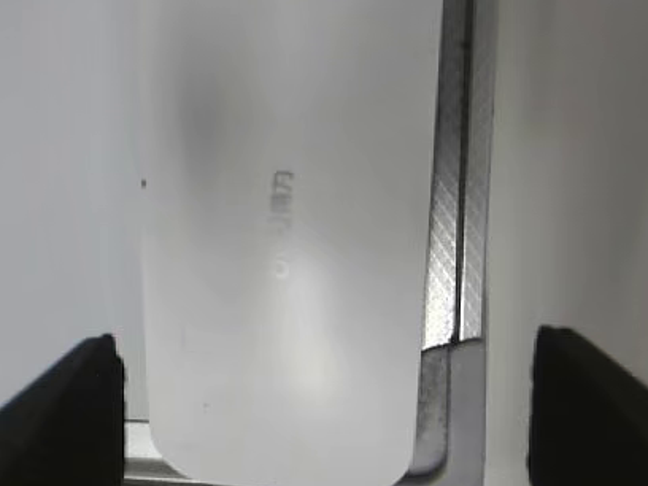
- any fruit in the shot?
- No, no fruit.
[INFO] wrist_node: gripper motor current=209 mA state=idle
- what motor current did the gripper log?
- 209 mA
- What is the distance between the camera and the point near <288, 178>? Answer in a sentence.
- The scene depth at the point near <288, 178> is 16.6 cm.
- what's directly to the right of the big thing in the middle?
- A textured silvery-grey strip with a dark line down it is next to the white rounded slab.
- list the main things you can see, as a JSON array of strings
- ["white rounded slab with faint grey markings", "textured silvery-grey strip", "two black gripper fingers"]
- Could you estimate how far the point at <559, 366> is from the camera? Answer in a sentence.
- In camera coordinates, the point at <559, 366> has a depth of 10.6 cm.
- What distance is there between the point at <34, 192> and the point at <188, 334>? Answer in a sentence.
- The straight-line distance between the point at <34, 192> and the point at <188, 334> is 6.4 cm.
